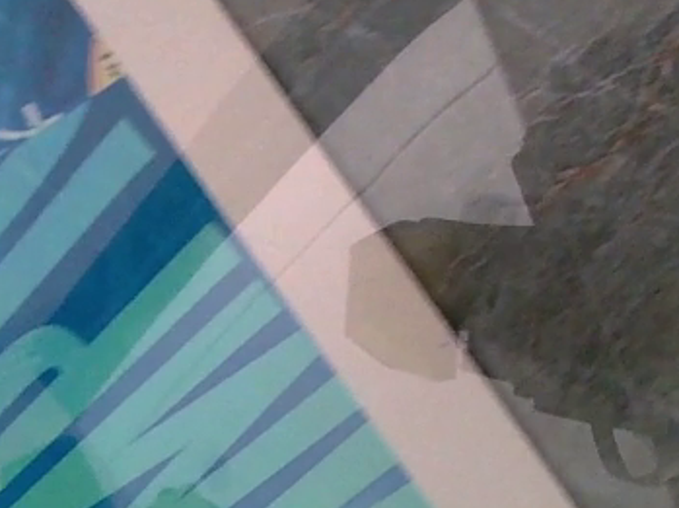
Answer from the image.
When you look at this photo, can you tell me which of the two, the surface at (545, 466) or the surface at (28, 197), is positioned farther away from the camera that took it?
the surface at (28, 197)
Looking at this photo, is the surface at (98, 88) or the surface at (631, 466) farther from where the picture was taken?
the surface at (98, 88)
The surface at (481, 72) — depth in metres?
approx. 0.139 meters
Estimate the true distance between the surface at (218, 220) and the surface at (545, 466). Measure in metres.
approx. 0.084 meters
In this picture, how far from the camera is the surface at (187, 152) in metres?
approx. 0.162 meters
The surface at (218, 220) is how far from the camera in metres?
approx. 0.162 meters
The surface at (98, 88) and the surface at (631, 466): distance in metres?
approx. 0.134 meters
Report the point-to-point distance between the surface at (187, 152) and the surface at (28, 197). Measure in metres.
approx. 0.044 meters
